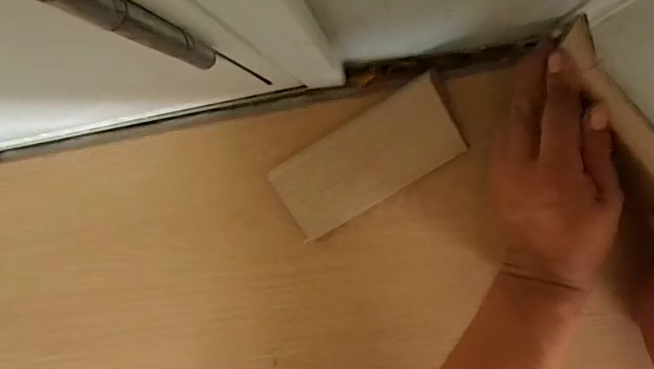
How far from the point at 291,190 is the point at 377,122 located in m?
0.090

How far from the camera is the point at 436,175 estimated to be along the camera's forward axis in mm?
390

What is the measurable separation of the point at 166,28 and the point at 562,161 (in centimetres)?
24.6

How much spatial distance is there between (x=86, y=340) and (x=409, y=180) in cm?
35.2

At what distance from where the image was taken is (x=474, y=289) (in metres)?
0.397

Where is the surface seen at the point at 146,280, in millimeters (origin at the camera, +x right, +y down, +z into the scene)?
(-166, 88, 437)

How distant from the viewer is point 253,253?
414 millimetres

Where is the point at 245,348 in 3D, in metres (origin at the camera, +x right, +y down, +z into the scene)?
(-0.073, 0.147, 0.427)

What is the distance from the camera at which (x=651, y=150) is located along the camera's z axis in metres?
0.303

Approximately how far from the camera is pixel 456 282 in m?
0.402

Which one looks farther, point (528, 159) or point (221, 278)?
point (221, 278)

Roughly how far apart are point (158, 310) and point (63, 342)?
0.363 ft

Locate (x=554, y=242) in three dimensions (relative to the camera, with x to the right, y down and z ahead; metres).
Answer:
(0.151, 0.038, 0.316)

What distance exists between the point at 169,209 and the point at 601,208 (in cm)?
33.7

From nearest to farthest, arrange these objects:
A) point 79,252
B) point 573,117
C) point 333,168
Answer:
point 573,117 → point 333,168 → point 79,252

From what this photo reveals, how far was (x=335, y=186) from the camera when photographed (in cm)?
39.1

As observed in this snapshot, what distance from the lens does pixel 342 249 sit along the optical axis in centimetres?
40.9

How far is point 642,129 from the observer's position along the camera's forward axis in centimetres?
30.2

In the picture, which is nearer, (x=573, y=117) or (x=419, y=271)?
(x=573, y=117)

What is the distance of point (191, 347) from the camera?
0.442 m

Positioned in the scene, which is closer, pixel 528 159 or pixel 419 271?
pixel 528 159

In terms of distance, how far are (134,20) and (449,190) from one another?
0.288 meters

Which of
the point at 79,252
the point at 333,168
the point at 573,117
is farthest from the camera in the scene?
the point at 79,252
